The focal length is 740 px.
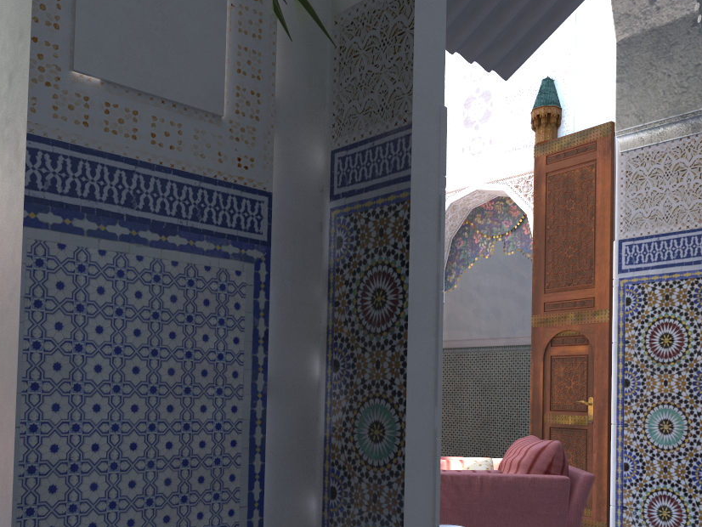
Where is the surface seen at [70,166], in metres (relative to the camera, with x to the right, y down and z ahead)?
(-0.41, -0.14, 1.09)

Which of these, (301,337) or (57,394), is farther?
(301,337)

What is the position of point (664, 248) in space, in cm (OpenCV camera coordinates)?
(84, -4, 206)

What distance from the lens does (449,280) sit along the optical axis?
19.6 feet

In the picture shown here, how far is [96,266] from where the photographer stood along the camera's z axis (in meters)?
1.10

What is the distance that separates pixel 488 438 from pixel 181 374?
7135 millimetres

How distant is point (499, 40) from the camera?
2.98 m

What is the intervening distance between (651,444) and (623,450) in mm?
83

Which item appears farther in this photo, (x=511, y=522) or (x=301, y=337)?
(x=511, y=522)

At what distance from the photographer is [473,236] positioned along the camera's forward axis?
5874 millimetres

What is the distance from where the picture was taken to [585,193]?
4.76 meters

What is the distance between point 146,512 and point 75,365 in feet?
0.83

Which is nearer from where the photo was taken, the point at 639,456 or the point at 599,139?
the point at 639,456

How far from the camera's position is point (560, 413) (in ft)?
15.3

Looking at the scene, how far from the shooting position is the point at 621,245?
215cm

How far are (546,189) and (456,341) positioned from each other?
364 cm

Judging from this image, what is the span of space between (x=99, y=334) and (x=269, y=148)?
461 mm

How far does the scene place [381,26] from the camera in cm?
139

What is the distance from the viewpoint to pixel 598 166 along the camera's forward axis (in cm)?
471

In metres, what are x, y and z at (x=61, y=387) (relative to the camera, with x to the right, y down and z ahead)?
(-0.41, 0.17, 1.04)

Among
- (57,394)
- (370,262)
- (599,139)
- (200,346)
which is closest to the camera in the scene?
(57,394)

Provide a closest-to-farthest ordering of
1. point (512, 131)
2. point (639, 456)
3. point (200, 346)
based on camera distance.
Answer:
point (200, 346)
point (639, 456)
point (512, 131)

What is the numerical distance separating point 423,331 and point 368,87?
49cm
